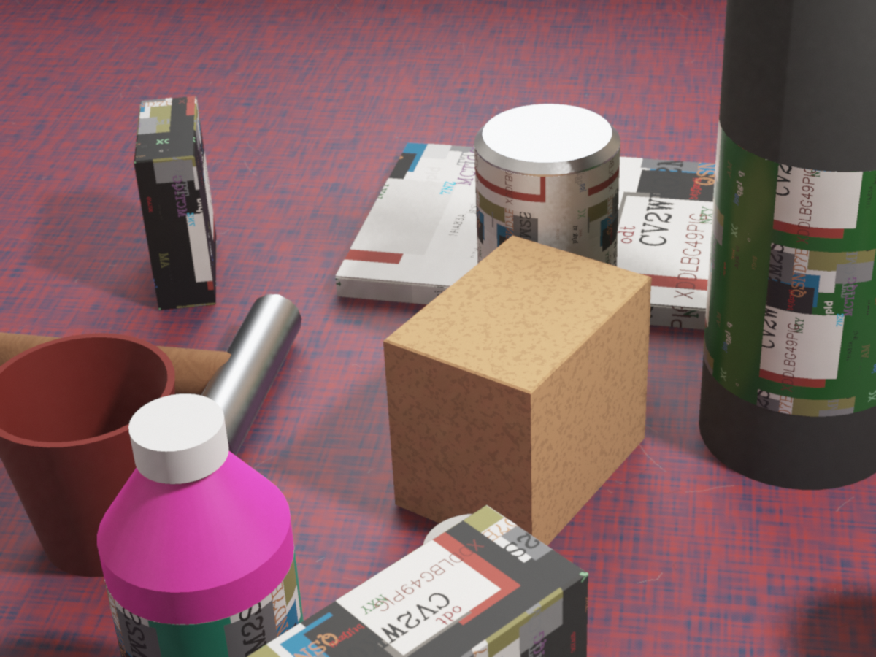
The z-distance from the camera to the bottle at column 196, row 542 is 48.2 cm.
Weighing the box at column 176, row 202 against pixel column 21, row 650 for camera distance, the nearer is pixel column 21, row 650.
Seen from the camera, pixel column 524, row 268 lies at a depth of 65.6 cm.
Pixel column 788, row 499 lies at roughly 65.6 cm from the camera.
Relative to the camera, the cup at column 71, row 409 sits at a depth of 65.4 cm.
The camera sees pixel column 740, row 341 at a depth of 63.7 cm.
Looking through the camera, pixel column 504, row 357 is about 60.1 cm away.
